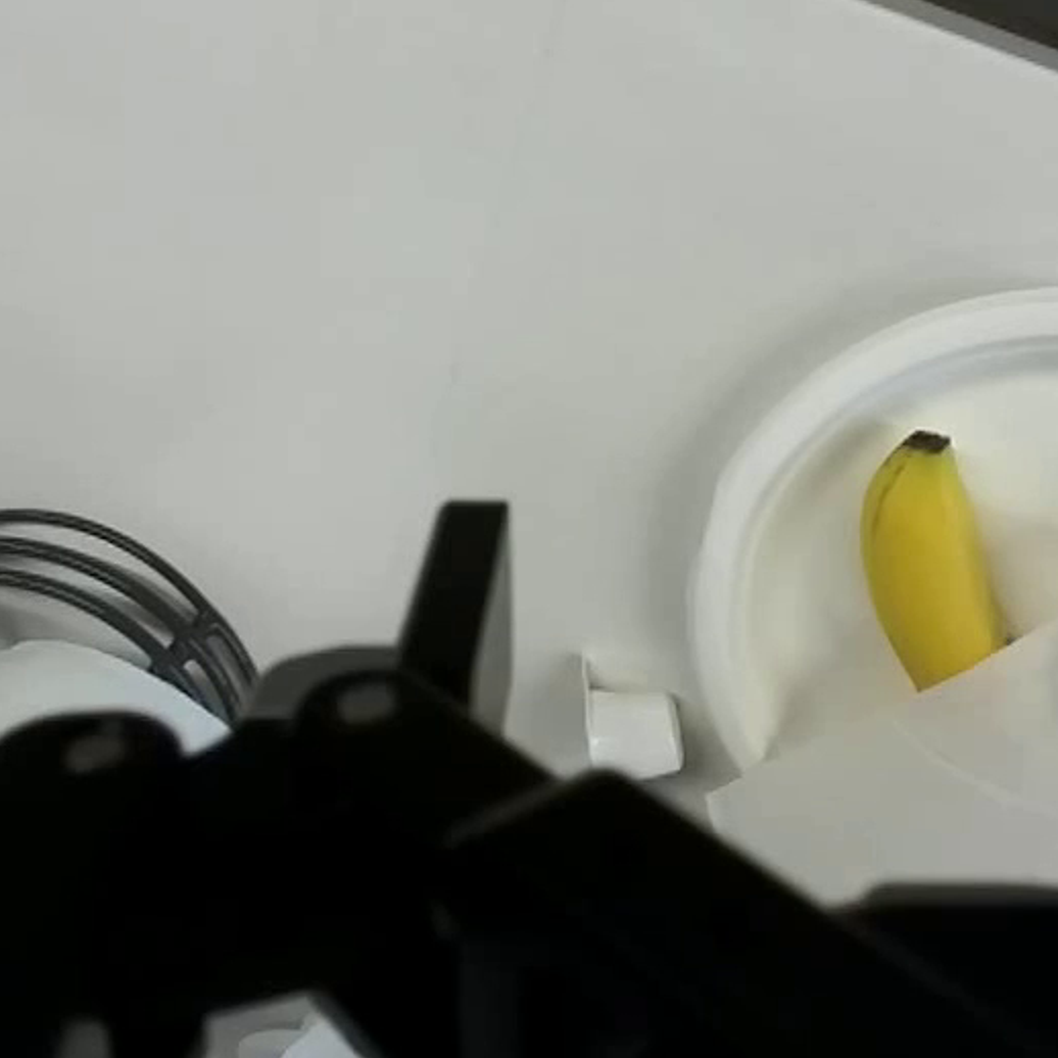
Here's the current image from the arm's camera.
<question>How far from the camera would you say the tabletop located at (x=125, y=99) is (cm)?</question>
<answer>46.6 cm</answer>
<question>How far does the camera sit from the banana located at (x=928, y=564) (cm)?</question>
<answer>44.5 cm</answer>
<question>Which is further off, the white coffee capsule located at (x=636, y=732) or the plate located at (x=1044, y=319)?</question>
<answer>The white coffee capsule</answer>
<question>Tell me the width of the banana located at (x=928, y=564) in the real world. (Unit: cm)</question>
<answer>3.5 cm</answer>
